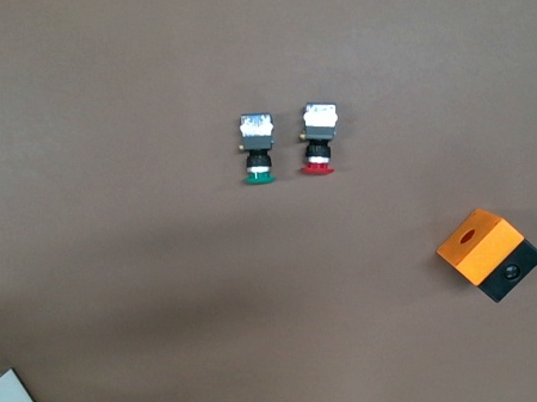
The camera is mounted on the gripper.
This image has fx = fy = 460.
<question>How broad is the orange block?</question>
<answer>~72 millimetres</answer>
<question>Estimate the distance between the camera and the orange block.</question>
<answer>~493 millimetres</answer>
